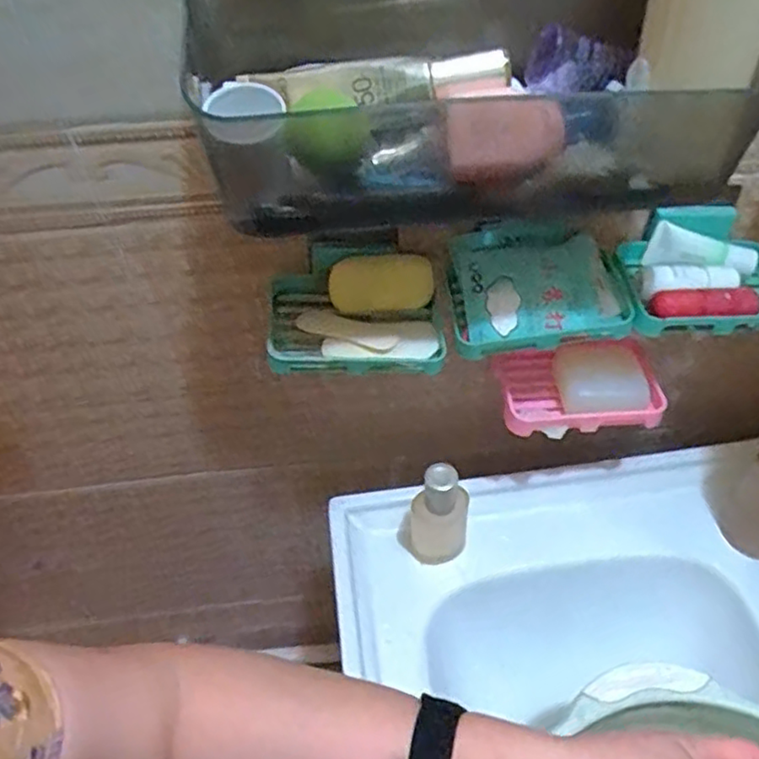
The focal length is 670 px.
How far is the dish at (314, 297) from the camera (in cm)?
48.8
